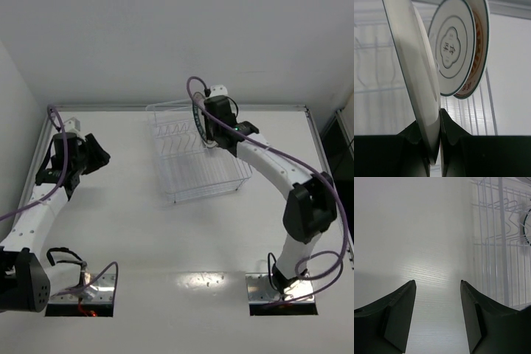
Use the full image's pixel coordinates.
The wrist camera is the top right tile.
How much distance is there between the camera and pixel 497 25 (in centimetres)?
41.6

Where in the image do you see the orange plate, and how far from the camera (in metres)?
[478,44], 0.206 metres

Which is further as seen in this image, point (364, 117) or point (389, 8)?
point (364, 117)

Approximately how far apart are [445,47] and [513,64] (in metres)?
0.216

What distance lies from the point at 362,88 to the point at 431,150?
0.318m

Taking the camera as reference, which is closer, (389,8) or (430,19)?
(389,8)

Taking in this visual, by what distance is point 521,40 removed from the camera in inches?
16.42

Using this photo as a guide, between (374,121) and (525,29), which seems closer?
(374,121)

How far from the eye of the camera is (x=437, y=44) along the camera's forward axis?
321 millimetres

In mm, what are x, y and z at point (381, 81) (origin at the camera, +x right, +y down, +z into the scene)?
(-151, -18, 352)

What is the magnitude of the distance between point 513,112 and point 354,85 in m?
0.405

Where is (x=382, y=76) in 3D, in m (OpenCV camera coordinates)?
(-0.149, -0.029, 0.354)

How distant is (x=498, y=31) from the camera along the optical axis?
41.3cm

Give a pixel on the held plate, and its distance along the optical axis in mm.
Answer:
(414, 67), 72 mm

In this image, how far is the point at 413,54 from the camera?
72 millimetres

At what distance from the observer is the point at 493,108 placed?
37.5 cm

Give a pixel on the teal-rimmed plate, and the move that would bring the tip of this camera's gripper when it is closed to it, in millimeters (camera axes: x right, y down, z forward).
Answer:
[450, 48], offset (24, -100, 131)

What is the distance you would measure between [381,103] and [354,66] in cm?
11.5

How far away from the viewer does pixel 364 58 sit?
0.357m

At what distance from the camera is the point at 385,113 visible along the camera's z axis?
341mm
